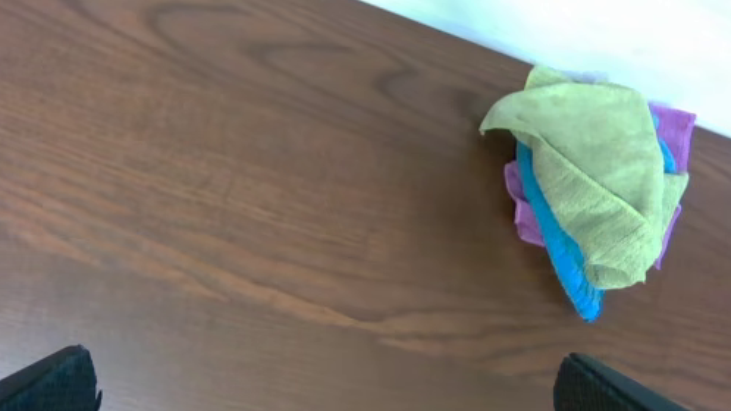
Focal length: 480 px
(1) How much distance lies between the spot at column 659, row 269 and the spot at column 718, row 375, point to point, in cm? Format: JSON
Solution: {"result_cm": 12.2}
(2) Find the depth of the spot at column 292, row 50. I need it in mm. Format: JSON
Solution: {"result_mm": 490}
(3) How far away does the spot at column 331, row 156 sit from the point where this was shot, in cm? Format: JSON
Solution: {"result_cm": 47.0}
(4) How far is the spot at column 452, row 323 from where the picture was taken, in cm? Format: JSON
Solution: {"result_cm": 46.0}
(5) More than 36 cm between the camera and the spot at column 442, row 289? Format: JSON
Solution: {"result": true}
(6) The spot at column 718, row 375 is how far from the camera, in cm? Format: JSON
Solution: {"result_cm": 53.5}
